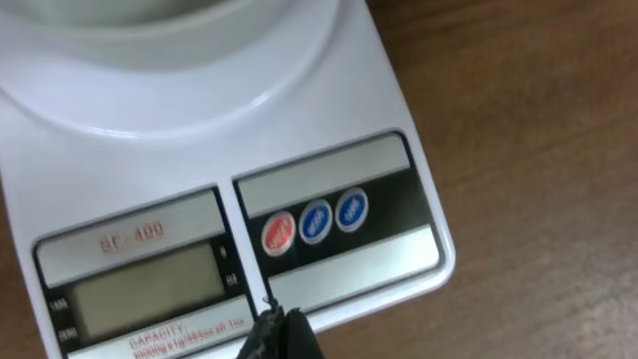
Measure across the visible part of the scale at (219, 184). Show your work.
True size ≈ 15.1 cm
Opposite edges: (7, 204), (397, 87)
Size in pixels = sqrt((397 - 7)^2 + (204 - 87)^2) = 407 px
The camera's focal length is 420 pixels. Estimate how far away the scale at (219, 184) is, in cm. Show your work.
Depth = focal length * true size / size in pixels = 420 * 15.1 / 407 = 15.6 cm
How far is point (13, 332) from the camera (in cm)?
16.1
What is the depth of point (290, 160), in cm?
15.8
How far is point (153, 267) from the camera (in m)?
0.150
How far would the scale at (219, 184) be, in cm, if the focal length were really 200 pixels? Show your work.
Depth = focal length * true size / size in pixels = 200 * 15.1 / 407 = 7.4 cm
